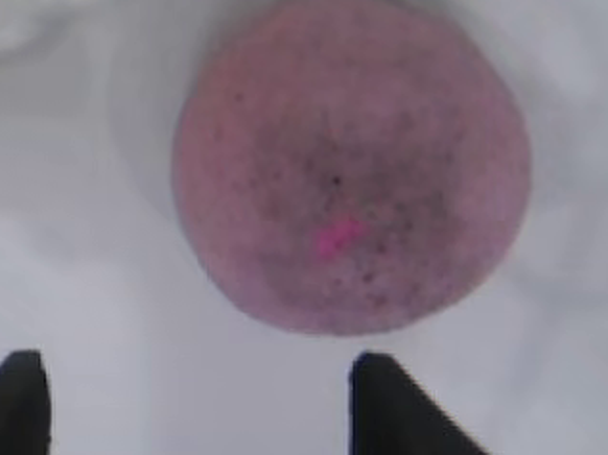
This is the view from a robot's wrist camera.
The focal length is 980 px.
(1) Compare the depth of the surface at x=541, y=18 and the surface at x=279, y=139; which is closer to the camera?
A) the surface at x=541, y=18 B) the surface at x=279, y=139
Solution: B
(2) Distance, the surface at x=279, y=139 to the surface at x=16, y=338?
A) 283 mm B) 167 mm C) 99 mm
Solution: C
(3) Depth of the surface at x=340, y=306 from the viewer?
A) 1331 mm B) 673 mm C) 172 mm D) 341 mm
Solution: C
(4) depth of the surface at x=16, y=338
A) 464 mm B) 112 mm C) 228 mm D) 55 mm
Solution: C
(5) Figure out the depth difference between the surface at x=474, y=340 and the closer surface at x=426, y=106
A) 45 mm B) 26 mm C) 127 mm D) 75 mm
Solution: D
